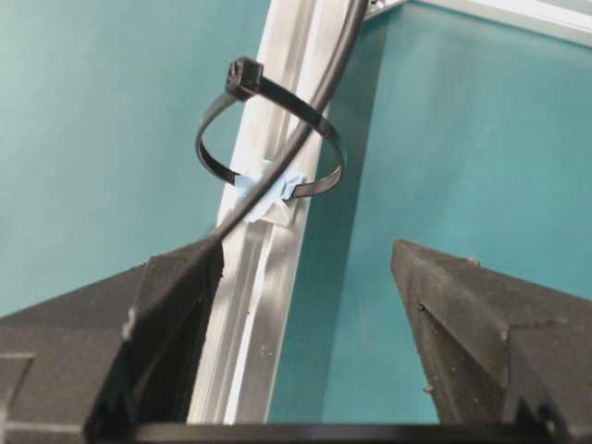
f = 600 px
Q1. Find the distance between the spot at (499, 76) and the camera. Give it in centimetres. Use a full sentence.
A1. The camera sees the spot at (499, 76) at a depth of 26.3 cm.

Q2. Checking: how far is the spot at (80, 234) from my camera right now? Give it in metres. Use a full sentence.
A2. The camera sees the spot at (80, 234) at a depth of 0.218 m.

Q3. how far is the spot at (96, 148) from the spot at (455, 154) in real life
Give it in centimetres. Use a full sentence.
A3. The real-world distance between the spot at (455, 154) and the spot at (96, 148) is approximately 14.3 cm.

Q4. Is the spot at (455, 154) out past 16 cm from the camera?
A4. yes

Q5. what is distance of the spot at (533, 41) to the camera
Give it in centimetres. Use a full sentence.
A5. Looking through the camera, the spot at (533, 41) is about 27.1 cm away.

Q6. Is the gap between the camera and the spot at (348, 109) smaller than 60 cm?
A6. yes

